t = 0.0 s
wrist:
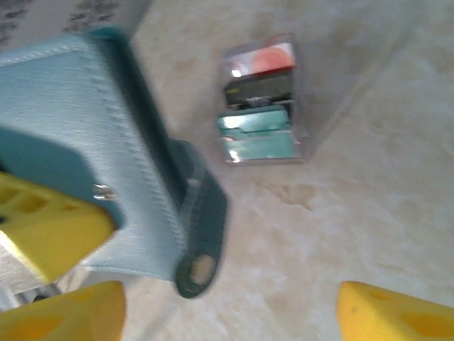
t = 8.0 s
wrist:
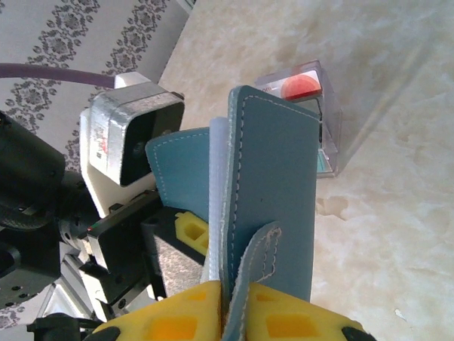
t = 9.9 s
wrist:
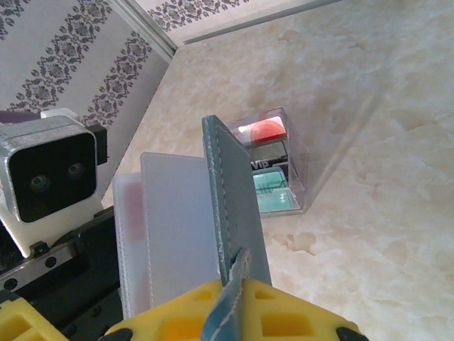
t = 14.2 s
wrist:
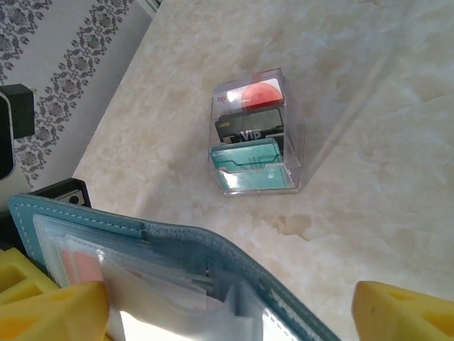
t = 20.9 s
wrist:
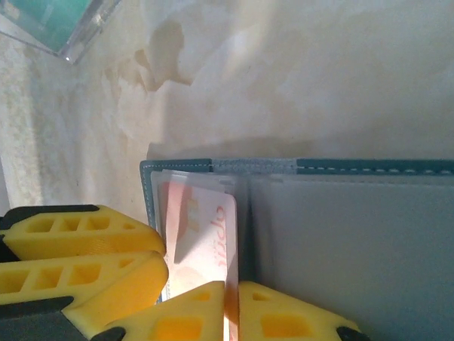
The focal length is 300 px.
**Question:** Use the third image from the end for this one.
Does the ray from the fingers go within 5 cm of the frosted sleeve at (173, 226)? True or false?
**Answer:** true

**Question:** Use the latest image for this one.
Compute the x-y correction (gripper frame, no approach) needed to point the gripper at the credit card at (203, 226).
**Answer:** 1.0 cm left / 0.9 cm up

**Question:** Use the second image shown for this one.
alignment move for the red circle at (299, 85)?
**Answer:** 8.5 cm right / 2.4 cm up

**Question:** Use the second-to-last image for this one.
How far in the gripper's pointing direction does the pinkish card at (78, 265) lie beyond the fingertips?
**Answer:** 0.9 cm

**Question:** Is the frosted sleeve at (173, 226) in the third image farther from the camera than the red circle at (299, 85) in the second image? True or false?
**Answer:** false

